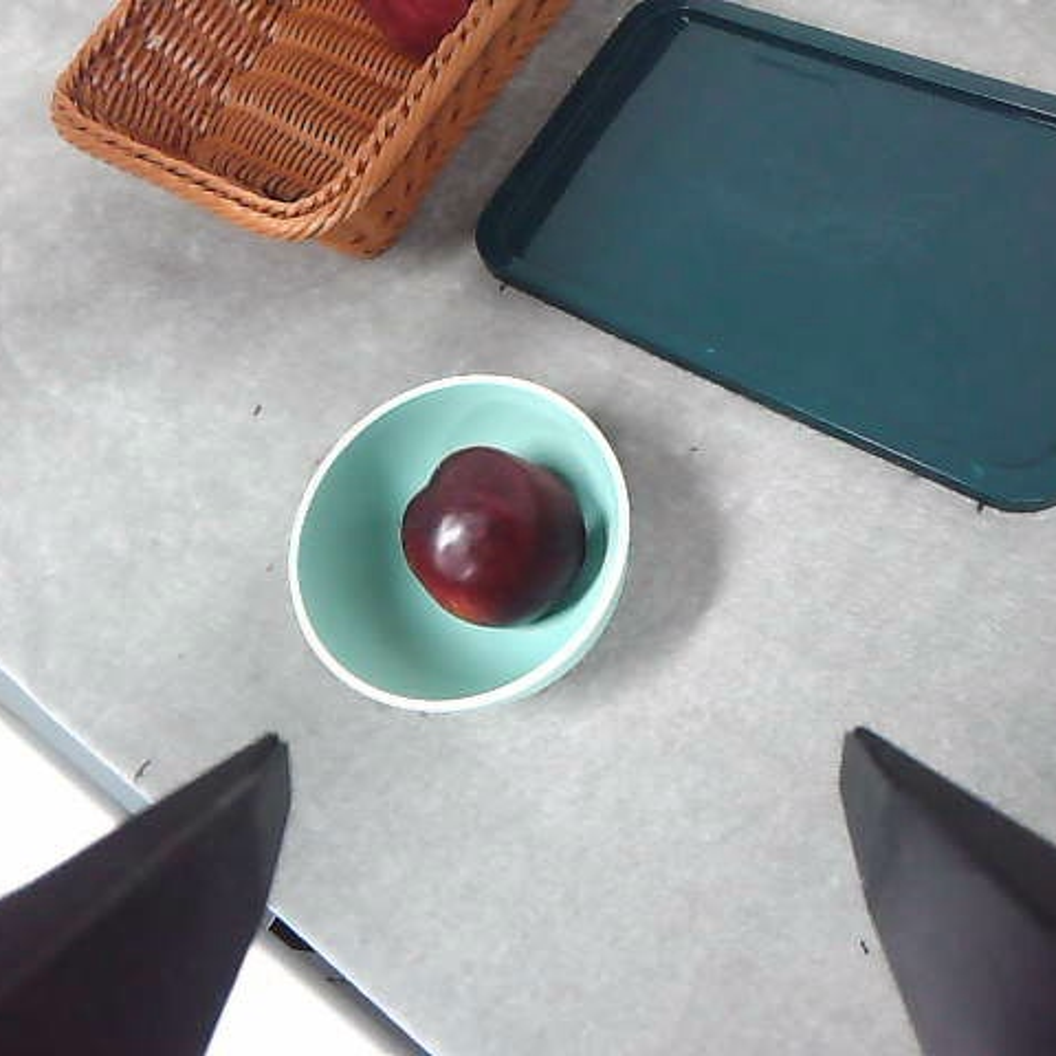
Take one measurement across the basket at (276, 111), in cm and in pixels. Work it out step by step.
Real span ~ 18.6 cm
Edge pixels: (58, 128), (469, 128)
Span in the image = 469 - 58 = 411 px
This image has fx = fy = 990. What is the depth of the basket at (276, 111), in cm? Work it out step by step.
Distance from the camera = focal length * real span / span in the image = 990 * 18.6 / 411 = 44.8 cm
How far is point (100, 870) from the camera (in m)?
0.088
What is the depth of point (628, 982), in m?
0.319
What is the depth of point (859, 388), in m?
0.368
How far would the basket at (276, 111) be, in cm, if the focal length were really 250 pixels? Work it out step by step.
Distance from the camera = focal length * real span / span in the image = 250 * 18.6 / 411 = 11.3 cm
